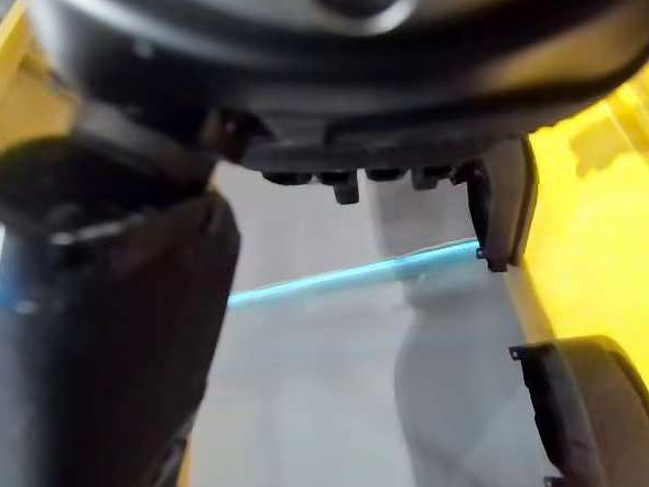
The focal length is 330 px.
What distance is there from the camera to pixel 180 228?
0.185 feet

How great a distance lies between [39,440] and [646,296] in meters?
0.261

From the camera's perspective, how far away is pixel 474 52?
49mm

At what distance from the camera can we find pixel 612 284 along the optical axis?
0.700ft

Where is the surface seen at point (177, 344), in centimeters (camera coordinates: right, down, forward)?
(-2.7, 1.9, 6.3)

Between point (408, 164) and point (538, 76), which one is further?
point (408, 164)

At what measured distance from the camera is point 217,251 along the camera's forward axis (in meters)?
0.066

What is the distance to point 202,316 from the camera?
6.7 centimetres

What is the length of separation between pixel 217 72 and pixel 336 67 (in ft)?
0.057

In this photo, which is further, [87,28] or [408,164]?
[408,164]

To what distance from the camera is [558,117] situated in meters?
0.062

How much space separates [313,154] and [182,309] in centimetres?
4.0

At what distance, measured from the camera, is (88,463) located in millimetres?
50

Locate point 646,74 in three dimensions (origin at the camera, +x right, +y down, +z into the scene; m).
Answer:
(0.161, -0.085, 0.160)

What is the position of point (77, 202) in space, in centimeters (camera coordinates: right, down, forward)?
(-3.4, -0.6, 4.6)

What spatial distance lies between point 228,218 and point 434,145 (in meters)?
0.045

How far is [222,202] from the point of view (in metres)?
0.066

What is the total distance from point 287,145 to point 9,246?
0.146 feet

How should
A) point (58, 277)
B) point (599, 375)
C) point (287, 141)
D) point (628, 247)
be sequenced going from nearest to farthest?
point (58, 277) < point (287, 141) < point (599, 375) < point (628, 247)

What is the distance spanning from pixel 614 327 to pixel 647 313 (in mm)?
29

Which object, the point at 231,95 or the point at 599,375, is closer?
the point at 231,95

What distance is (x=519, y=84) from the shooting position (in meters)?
0.053

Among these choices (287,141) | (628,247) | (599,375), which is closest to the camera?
(287,141)
